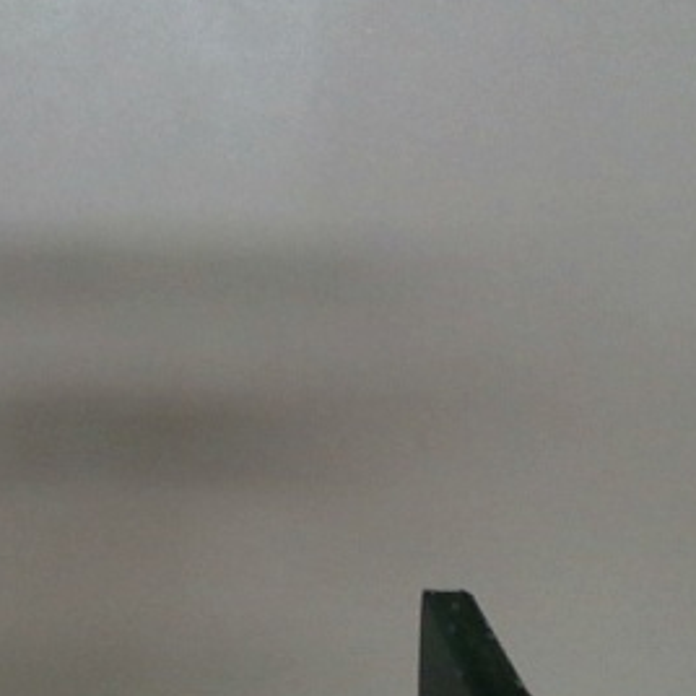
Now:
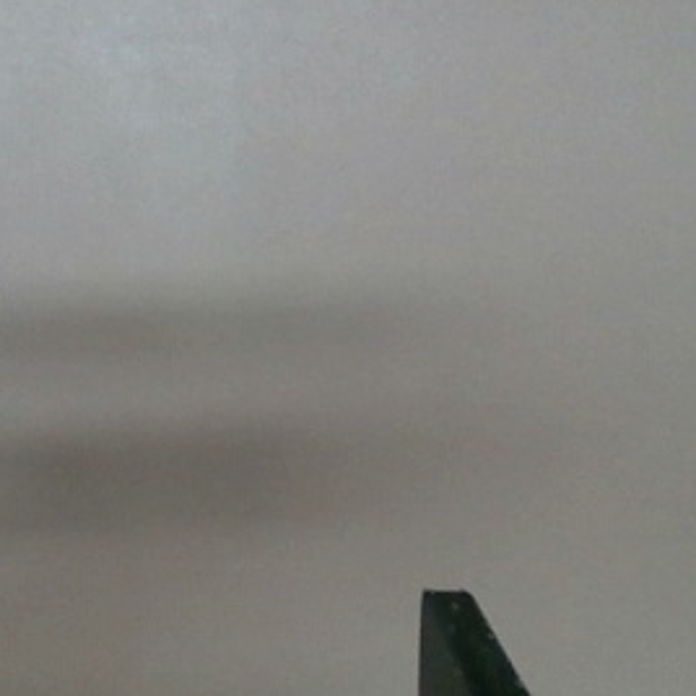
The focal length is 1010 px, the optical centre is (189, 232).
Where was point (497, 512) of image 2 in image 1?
[556, 482]
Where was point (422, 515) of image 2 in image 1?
[478, 481]
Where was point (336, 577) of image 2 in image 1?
[385, 541]
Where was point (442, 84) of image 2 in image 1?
[535, 29]
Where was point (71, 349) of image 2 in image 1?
[124, 290]
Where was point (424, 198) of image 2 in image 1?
[506, 150]
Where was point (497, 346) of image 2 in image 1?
[570, 310]
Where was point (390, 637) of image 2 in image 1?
hidden
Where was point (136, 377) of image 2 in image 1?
[191, 324]
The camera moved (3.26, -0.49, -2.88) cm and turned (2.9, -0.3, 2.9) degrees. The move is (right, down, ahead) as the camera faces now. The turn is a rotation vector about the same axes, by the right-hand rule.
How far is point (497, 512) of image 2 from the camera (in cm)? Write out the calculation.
Same point in image 1: (556, 482)
Lens distortion: small
With the camera's turn undone = (556, 482) rotated by (-2.9, 0.3, -2.9) degrees = (581, 518)
Parallax in x = 581 − 497 = 84 px
Pixels from centre = 581 − 189 = 392 px
Depth = (focal length × move right − pixels from centre × move ahead) / parallax = (1010 × 3.26 − 392 × (-2.88)) / 84 = (3292.6 − (-1128.96)) / 84 = 4421.56 / 84 = 52.6 cm
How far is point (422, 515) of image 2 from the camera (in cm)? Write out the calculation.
Same point in image 1: (478, 481)
Lens distortion: small
With the camera's turn undone = (478, 481) rotated by (-2.9, 0.3, -2.9) degrees = (501, 521)
Parallax in x = 501 − 422 = 79 px
Pixels from centre = 501 − 189 = 312 px
Depth = (focal length × move right − pixels from centre × move ahead) / parallax = (1010 × 3.26 − 312 × (-2.88)) / 79 = (3292.6 − (-898.56)) / 79 = 4191.16 / 79 = 53.1 cm
